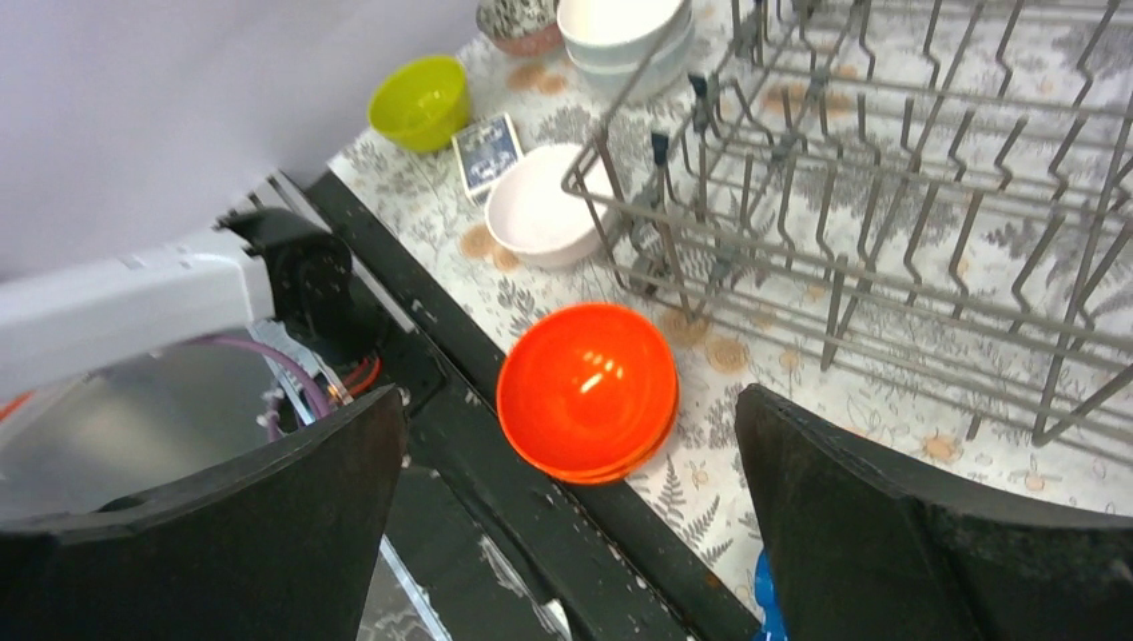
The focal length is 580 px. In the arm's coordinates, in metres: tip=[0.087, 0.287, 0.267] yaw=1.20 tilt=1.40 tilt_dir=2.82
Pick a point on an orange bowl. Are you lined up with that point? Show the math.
Orange bowl: at (588, 394)
Where the gripper would land if lowered vertically: (701, 549)
Error right in the picture ≈ -0.057 m
Error up in the picture ≈ 0.092 m
Picture right, in the arm's axes = (cos(yaw), sin(yaw)) = (cos(1.20), sin(1.20)) = (0.362, 0.932)
Picture up, in the arm's axes = (-sin(yaw), cos(yaw)) = (-0.932, 0.362)
Move = error right * picture right + error up * picture up = -0.057 * (0.362, 0.932) + 0.092 * (-0.932, 0.362) = (-0.106, -0.020) m
New position = tip + move = (0.087, 0.287) + (-0.106, -0.020) = (-0.019, 0.267) m
Length of the move = sqrt((-0.106)^2 + (-0.020)^2) = 0.108 m
Lined up (within 0.02 m)? 0.108 >= 0.02, so no
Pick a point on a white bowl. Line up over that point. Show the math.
White bowl: at (540, 223)
Where the gripper would land if lowered vertically: (701, 549)
Error right in the picture ≈ -0.111 m
Error up in the picture ≈ 0.282 m
Picture right, in the arm's axes = (cos(yaw), sin(yaw)) = (cos(1.20), sin(1.20)) = (0.362, 0.932)
Picture up, in the arm's axes = (-sin(yaw), cos(yaw)) = (-0.932, 0.362)
Move = error right * picture right + error up * picture up = -0.111 * (0.362, 0.932) + 0.282 * (-0.932, 0.362) = (-0.303, -0.001) m
New position = tip + move = (0.087, 0.287) + (-0.303, -0.001) = (-0.216, 0.286) m
Length of the move = sqrt((-0.303)^2 + (-0.001)^2) = 0.303 m
Lined up before the move (within 0.02 m)? 0.303 >= 0.02, so no
